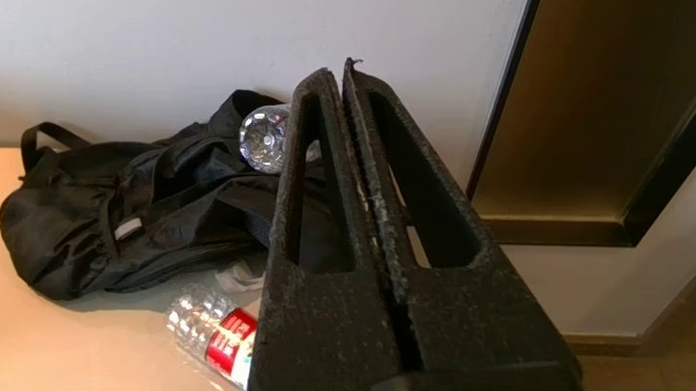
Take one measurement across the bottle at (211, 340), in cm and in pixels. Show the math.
Real span ≈ 7.0 cm
Endpoints: (198, 360), (236, 307)
Span in pixels = √((236 - 198)² + (360 - 307)²) = 65 px
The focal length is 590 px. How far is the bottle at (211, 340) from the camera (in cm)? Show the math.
Distance = focal length × real span / span in pixels = 590 × 7.0 / 65 = 63.5 cm
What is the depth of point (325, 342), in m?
0.07
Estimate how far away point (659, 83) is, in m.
0.77
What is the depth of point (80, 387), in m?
0.63
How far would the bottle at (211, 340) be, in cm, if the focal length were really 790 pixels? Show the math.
Distance = focal length × real span / span in pixels = 790 × 7.0 / 65 = 85.1 cm
